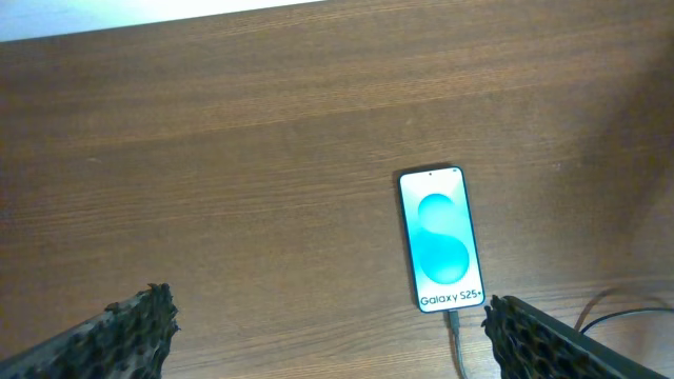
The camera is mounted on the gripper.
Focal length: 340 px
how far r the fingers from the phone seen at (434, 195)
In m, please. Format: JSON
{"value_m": 0.321}
